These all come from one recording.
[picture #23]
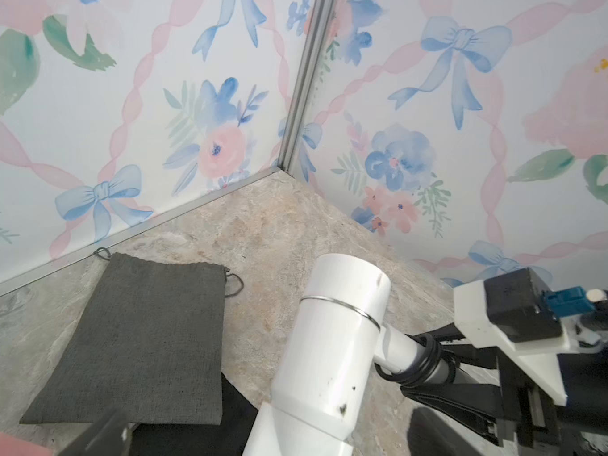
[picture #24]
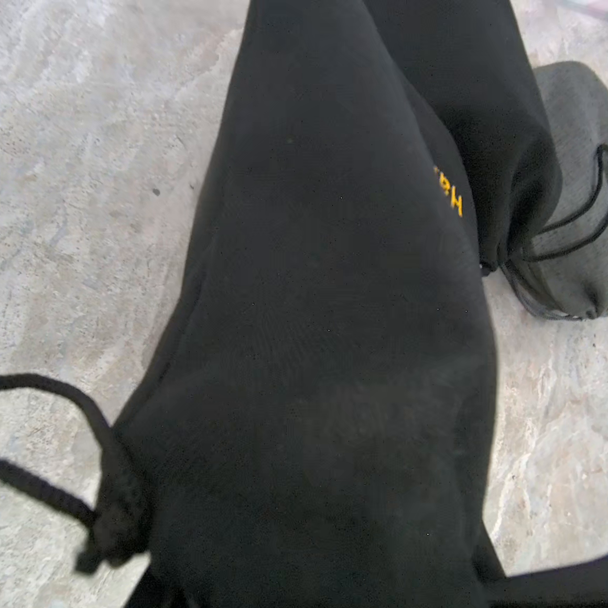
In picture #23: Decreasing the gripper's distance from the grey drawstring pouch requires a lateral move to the left.
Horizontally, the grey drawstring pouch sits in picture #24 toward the right.
